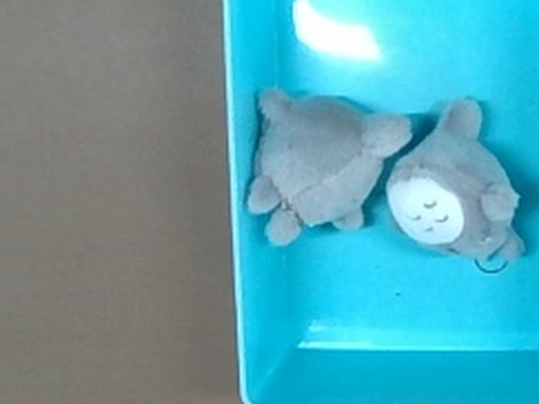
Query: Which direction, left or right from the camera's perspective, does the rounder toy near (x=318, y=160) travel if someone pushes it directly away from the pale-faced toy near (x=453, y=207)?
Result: left
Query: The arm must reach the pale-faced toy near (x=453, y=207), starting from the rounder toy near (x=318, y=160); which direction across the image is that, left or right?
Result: right
